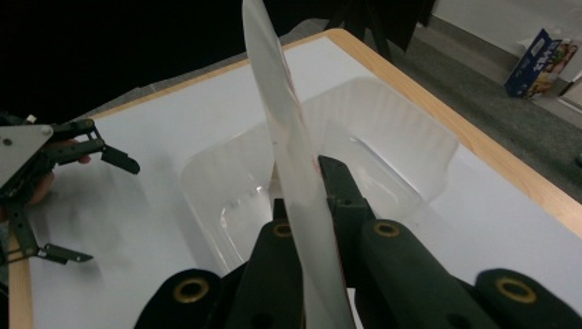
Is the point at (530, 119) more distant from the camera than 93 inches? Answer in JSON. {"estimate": false}
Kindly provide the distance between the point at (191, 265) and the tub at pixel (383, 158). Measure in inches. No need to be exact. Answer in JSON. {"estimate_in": 10}
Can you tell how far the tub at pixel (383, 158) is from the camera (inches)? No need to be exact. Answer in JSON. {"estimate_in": 14}
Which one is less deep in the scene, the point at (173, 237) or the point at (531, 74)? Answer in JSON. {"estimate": "point at (173, 237)"}
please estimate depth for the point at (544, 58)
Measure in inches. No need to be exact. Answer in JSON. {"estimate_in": 49}
